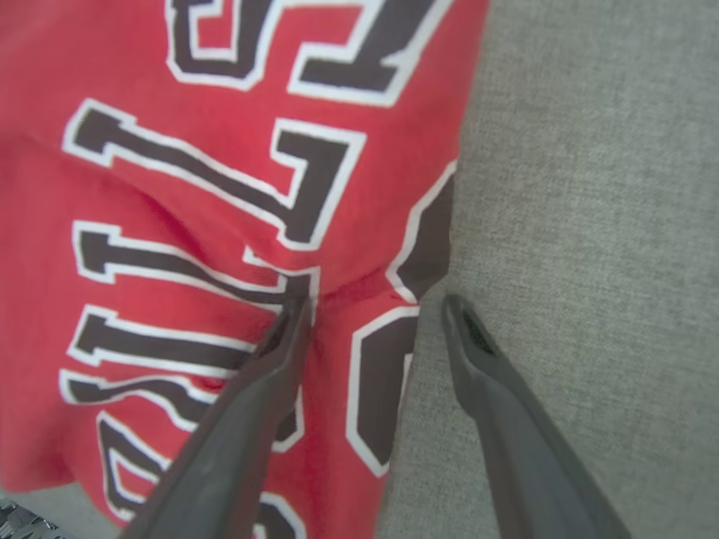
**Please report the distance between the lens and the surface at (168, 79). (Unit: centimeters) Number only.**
9.1

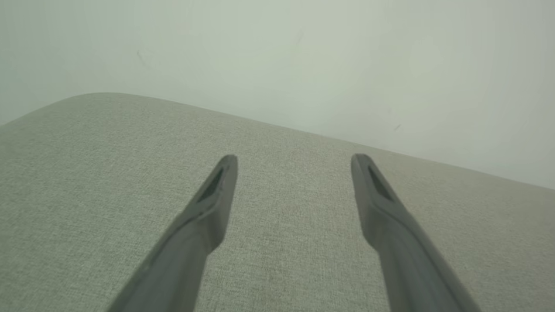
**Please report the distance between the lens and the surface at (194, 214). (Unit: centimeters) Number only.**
8.1

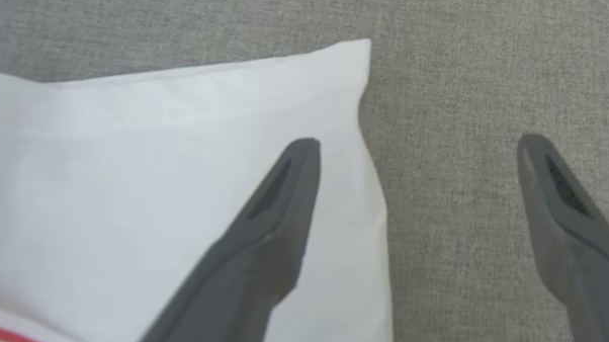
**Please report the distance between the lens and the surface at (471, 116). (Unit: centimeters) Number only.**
16.1

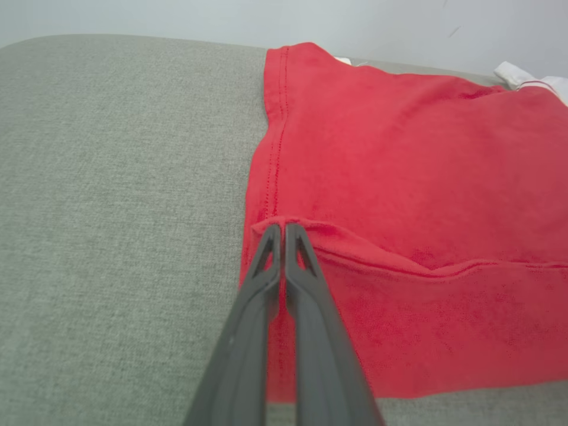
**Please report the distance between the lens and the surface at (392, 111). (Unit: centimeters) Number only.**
22.8

